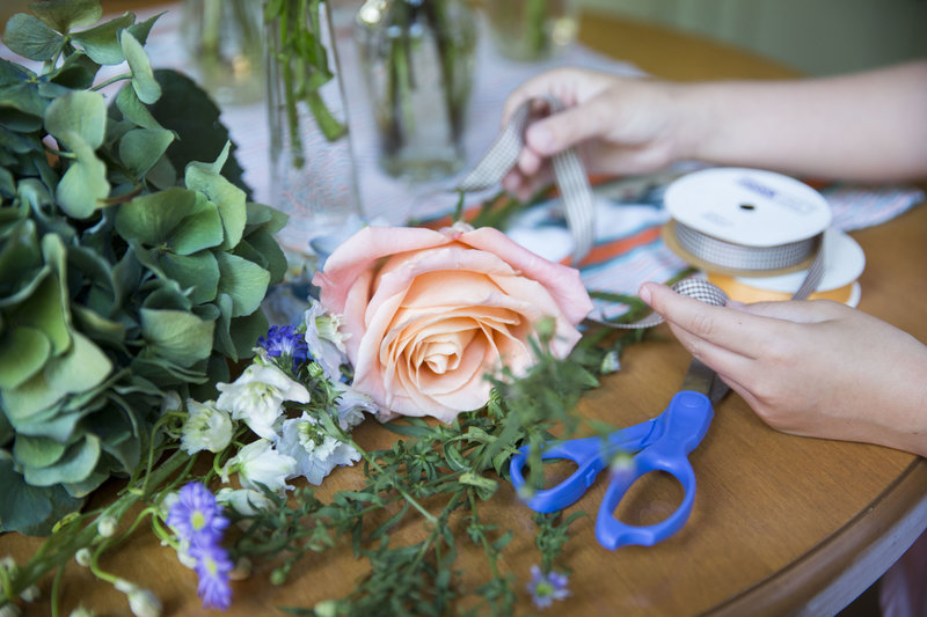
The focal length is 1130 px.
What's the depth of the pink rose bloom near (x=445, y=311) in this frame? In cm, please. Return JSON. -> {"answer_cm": 43}
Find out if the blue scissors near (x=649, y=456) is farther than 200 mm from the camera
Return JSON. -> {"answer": true}
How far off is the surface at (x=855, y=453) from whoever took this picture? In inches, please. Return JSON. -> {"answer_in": 18}
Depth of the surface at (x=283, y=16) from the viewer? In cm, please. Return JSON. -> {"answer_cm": 52}
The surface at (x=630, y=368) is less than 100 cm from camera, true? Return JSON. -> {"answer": true}
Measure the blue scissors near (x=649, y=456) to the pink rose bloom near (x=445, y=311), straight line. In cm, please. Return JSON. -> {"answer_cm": 9}
